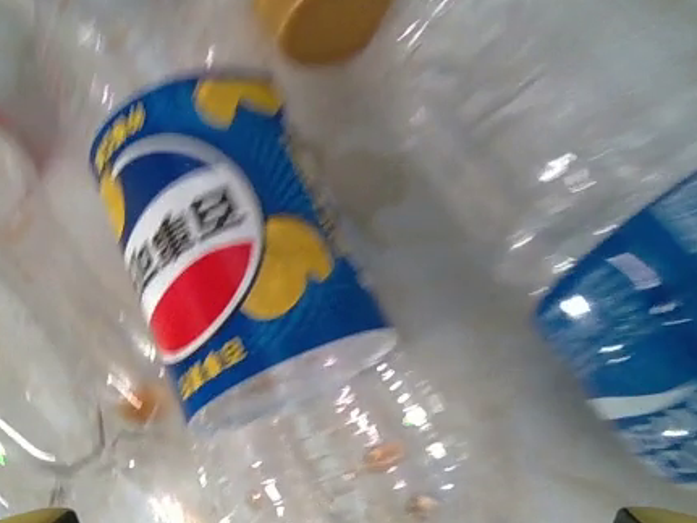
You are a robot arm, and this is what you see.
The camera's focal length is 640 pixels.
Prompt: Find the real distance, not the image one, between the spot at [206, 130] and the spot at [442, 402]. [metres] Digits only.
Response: 0.097

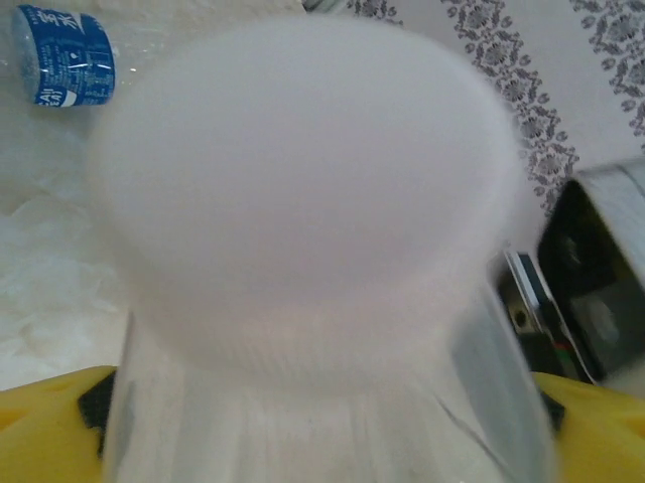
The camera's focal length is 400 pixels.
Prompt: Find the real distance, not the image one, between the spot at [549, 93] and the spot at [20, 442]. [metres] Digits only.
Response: 0.653

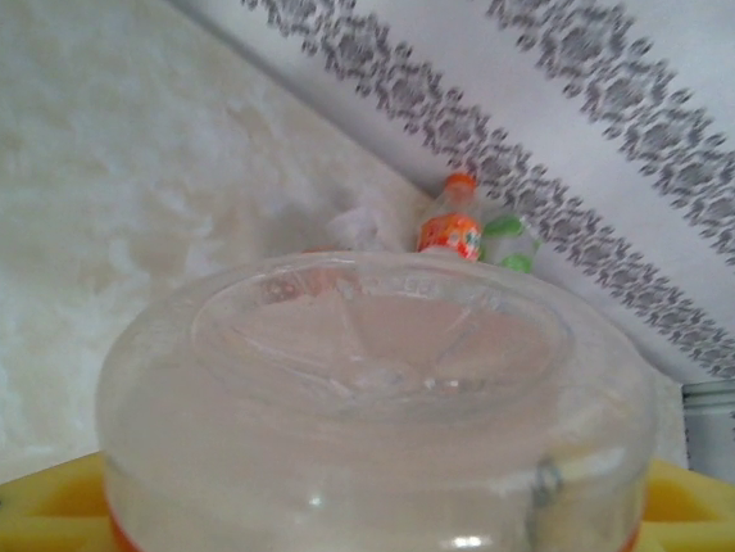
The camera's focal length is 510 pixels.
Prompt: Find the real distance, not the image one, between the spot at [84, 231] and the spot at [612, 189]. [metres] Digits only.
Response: 0.460

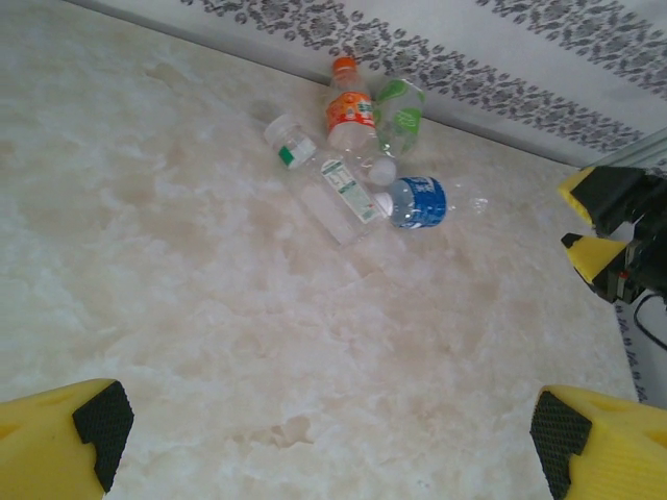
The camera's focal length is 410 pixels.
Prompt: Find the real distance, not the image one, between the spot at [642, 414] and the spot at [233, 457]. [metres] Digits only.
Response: 0.356

